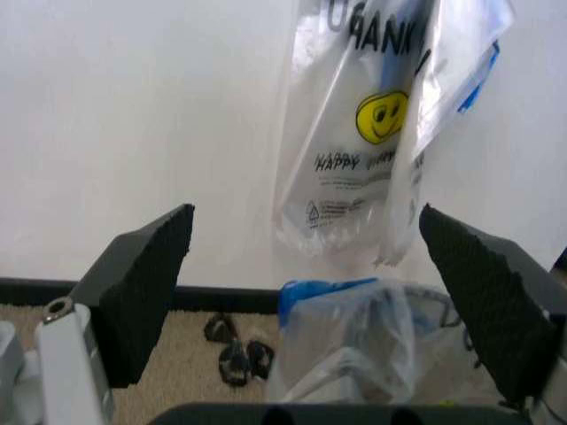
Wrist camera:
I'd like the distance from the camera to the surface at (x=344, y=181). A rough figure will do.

45 cm

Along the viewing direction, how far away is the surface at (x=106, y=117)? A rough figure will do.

42 cm

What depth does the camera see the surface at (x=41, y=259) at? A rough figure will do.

52 cm

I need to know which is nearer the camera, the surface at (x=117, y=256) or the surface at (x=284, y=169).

the surface at (x=117, y=256)

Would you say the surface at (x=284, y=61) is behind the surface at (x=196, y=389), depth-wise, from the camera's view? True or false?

false

